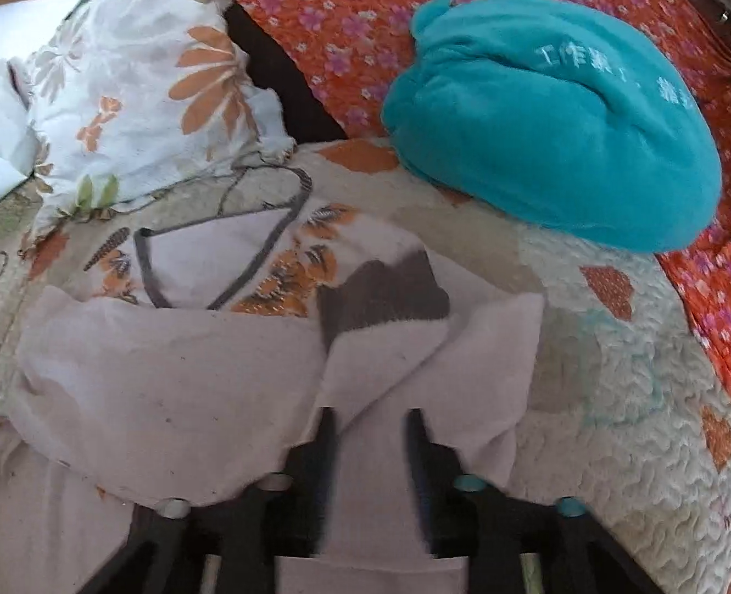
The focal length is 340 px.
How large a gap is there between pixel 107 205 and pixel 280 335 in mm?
342

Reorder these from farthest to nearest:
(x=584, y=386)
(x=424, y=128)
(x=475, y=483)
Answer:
(x=424, y=128) → (x=584, y=386) → (x=475, y=483)

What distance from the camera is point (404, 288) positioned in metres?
0.201

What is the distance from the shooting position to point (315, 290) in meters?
0.221

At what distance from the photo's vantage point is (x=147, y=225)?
1.028ft

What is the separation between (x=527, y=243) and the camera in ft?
0.858

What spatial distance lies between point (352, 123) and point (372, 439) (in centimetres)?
40.8

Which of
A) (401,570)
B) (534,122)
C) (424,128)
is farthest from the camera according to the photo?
(424,128)

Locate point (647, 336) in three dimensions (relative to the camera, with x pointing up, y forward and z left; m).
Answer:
(-0.026, 0.204, -0.231)

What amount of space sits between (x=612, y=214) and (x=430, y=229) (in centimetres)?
16.4

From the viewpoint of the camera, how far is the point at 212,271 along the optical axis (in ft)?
0.810

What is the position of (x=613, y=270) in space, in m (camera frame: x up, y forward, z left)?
(0.030, 0.246, -0.223)

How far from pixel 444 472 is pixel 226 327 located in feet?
0.589

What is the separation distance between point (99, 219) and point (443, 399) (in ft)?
1.499

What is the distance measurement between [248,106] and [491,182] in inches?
11.40

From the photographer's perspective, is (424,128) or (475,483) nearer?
(475,483)

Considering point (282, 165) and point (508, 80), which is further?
point (282, 165)

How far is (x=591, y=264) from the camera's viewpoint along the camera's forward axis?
25.0cm

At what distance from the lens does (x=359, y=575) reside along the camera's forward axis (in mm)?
123

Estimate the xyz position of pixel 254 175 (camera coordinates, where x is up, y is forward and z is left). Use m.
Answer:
(0.137, 0.343, 0.122)

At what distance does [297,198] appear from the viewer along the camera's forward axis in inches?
11.97

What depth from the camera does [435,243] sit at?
26.4cm

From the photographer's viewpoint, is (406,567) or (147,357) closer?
(406,567)
